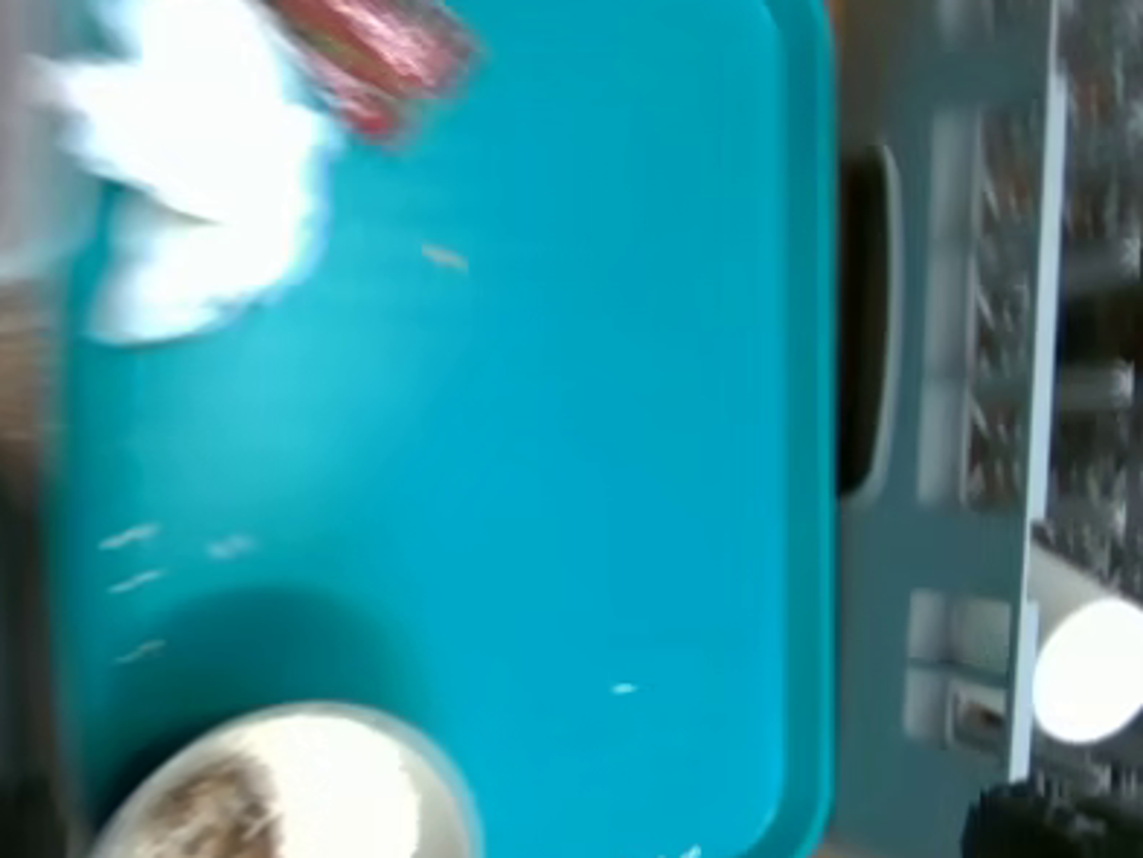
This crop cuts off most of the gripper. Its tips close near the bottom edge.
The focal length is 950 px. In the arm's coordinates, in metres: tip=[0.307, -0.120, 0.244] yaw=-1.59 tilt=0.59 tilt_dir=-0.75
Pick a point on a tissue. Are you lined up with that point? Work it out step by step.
Tissue: pixel (181, 205)
Going straight down, the gripper lands at: (213, 564)
Gap right in the image ≈ -0.014 m
Gap up in the image ≈ 0.114 m
Image right, in the arm's axes = (cos(yaw), sin(yaw)) = (cos(-1.59), sin(-1.59)) = (-0.019, -1.000)
Image up, in the arm's axes = (-sin(yaw), cos(yaw)) = (1.000, -0.019)
Move = gap right × image right + gap up × image up = -0.014 × (-0.019, -1.000) + 0.114 × (1.000, -0.019) = (0.114, 0.012) m
Target = tip + move = (0.307, -0.120) + (0.114, 0.012) = (0.421, -0.108) m
Distance to move = √(0.114² + 0.012²) = 0.115 m
Lined up (within 0.02 m)? 0.115 ≥ 0.02, so no
